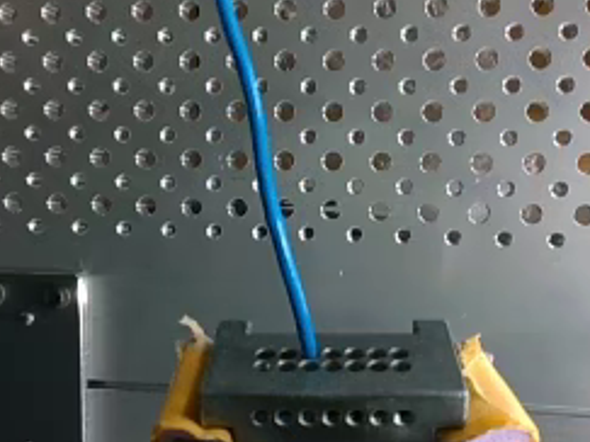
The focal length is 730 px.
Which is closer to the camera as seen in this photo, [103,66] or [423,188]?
[423,188]

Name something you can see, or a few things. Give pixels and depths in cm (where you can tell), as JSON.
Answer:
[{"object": "blue cable", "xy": [270, 185]}, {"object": "black screwed plate", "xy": [30, 380], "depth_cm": 32.5}]

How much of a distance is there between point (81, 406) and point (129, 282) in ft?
0.195

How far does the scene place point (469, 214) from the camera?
292 mm

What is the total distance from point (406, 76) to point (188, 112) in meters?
0.092

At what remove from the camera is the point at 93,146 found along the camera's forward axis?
0.317 m

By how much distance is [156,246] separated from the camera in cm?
31.6

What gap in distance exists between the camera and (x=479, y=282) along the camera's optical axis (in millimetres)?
293

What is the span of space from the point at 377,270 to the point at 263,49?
0.332ft

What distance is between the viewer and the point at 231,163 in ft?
1.019

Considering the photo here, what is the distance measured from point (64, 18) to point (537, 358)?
241 mm

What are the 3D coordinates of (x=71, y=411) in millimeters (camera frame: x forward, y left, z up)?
(322, 98, -84)

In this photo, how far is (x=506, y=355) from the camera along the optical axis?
0.960ft

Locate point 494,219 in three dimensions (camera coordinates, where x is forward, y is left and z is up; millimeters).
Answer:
(290, -80, 0)

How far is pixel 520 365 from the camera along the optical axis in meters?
0.292

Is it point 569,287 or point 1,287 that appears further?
point 1,287

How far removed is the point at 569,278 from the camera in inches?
11.28
